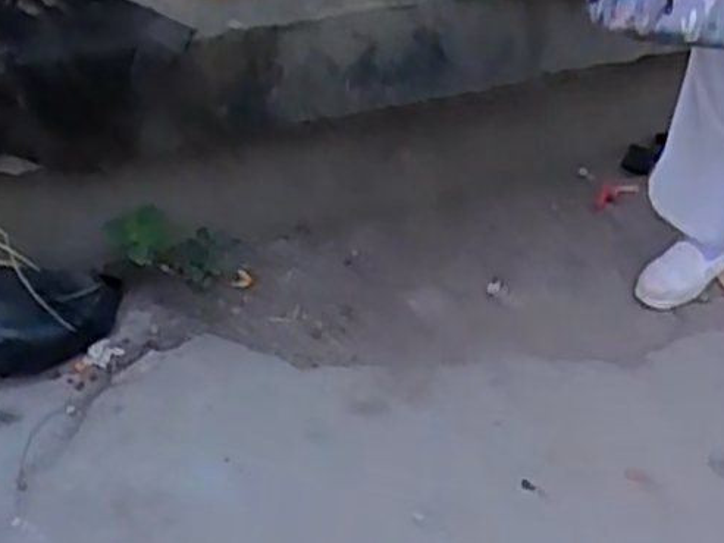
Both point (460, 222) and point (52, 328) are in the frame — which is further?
point (460, 222)

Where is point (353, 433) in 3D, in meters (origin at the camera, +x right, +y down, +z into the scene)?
(-0.013, 0.246, 1.522)

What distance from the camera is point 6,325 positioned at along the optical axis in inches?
57.94

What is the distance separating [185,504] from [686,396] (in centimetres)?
78.6

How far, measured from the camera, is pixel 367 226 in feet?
5.784

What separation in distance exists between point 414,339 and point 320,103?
410 millimetres

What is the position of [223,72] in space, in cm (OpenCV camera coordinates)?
(-20.2, -29.1, 147.1)

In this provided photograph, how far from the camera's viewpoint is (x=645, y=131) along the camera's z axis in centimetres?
189.4

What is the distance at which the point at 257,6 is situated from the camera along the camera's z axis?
1489mm

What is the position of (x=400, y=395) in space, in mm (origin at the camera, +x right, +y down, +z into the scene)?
(59, 193, 1556)

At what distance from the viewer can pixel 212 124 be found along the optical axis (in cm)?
155.1

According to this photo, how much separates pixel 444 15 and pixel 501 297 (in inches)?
18.48

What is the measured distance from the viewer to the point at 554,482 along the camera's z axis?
1.474m

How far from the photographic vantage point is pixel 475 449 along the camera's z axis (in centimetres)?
149.7

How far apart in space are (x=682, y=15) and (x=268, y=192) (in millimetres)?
745

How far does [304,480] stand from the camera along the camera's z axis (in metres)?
1.460

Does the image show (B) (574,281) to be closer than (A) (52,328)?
No

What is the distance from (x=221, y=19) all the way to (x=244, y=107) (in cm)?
15.0

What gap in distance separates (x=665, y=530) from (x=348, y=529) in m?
0.454

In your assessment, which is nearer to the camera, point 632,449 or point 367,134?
point 632,449

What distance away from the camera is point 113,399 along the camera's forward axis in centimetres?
152.4
